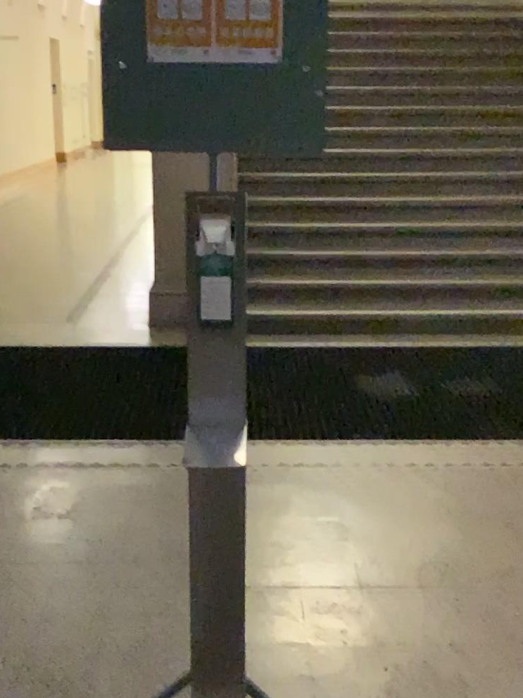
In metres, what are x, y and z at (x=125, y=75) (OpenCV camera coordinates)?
(-0.30, -0.61, 2.55)

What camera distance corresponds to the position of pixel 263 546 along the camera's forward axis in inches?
157

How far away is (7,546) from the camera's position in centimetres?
394

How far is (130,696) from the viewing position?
2969 millimetres

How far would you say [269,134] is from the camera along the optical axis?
252cm

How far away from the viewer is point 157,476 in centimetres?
467

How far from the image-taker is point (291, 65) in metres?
2.50

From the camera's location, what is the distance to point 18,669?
10.1 ft

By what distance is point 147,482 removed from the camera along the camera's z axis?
15.1 feet

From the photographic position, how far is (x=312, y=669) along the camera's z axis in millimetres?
3115

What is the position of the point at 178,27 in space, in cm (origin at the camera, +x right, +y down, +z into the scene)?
(-18, -70, 252)
